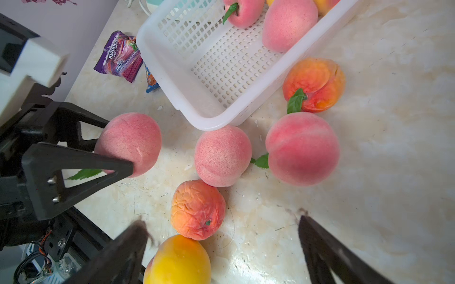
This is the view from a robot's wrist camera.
(1) Does the pink peach seen at (302,145) lie left or right of the jaws?
A: left B: right
Solution: B
(2) Does the wrinkled peach seen at (316,75) lie left or right of the jaws?
A: left B: right
Solution: B
(3) Does the white slotted plastic basket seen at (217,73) lie left or right of the jaws?
A: right B: left
Solution: B
(4) The pink peach seen at (302,145) — depth?
A: 36 mm B: 165 mm C: 17 mm D: 77 mm
Solution: B
(5) How far past the fingertips, in the pointing direction, is the wrinkled peach seen at (316,75)?
A: 1471 mm B: 671 mm C: 306 mm D: 140 mm
Solution: D
(6) How far should I advance the hand so its fingertips are level with the white slotted plastic basket?
A: 282 mm B: 596 mm
Solution: A
